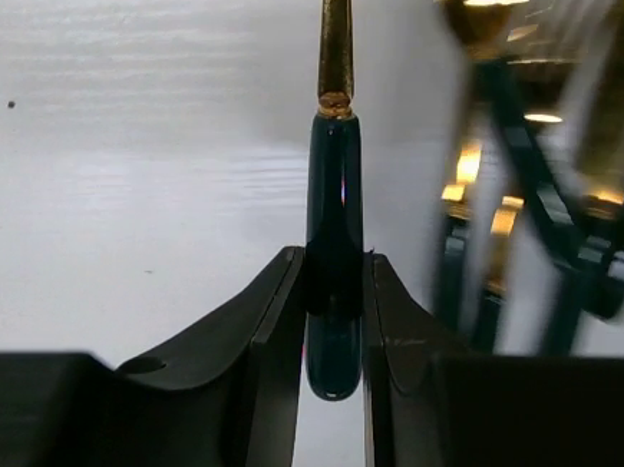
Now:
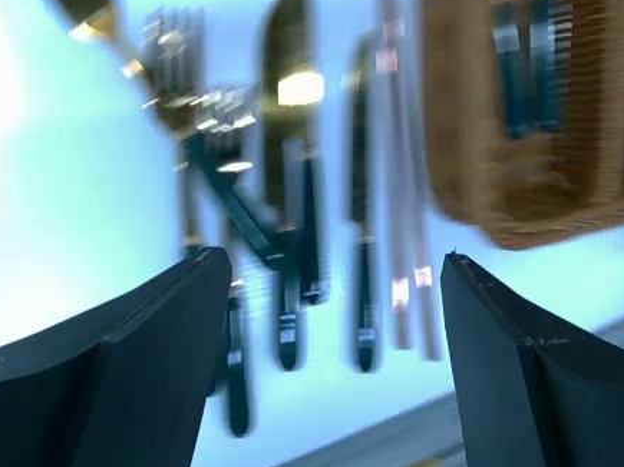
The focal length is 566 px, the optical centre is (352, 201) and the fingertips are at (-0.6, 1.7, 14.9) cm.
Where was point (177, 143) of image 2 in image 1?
[468, 65]
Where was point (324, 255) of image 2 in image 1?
out of view
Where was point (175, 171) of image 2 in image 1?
[458, 104]
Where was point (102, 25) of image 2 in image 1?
out of view
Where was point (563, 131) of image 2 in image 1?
out of view
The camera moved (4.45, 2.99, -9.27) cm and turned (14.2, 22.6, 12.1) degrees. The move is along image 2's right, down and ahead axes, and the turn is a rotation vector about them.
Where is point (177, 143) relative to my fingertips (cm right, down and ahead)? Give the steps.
In image 1: (468, 65)
Lens distortion: small
Without the rotation = (468, 65) rotated by (-14.2, -22.6, -12.1) degrees = (226, 211)
Shift in y = 211 − 143 = 68 px
Pixels from centre = 211 − 201 = 10 px
Depth = (focal length × move down − pixels from centre × move ahead) ÷ shift = (566 × 2.99 − 10 × (-9.27)) ÷ 68 = (1692.34 − (-92.7)) ÷ 68 = 1785.04 ÷ 68 = 26.3 cm
Right of the camera = (x − centre x) × depth ÷ focal length = (177 − 352) × 26.3 ÷ 566 = -8.1 cm
Down from the camera = (y − centre y) × depth ÷ focal length = (143 − 201) × 26.3 ÷ 566 = -2.7 cm
From the fingertips = (right, down, depth) − fingertips = (-8.1, -2.7, 26.3) − (-0.6, 1.7, 14.9) = (-7.5, -4.4, 11.4) cm
If I closed now, would that point be between the fingertips? no
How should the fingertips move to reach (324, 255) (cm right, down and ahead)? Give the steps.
In image 1: out of view, so can't triangulate
Depth ≈ 31.6 cm
Right of the camera = (x − centre x) × depth ÷ focal length = (324 − 352) × 31.6 ÷ 566 = -1.6 cm
Down from the camera = (y − centre y) × depth ÷ focal length = (255 − 201) × 31.6 ÷ 566 = 3.0 cm
From the fingertips = (right, down, depth) − fingertips = (-1.6, 3.0, 31.6) − (-0.6, 1.7, 14.9) = (-1.0, 1.3, 16.7) cm
If I closed now, would that point be between the fingertips? no
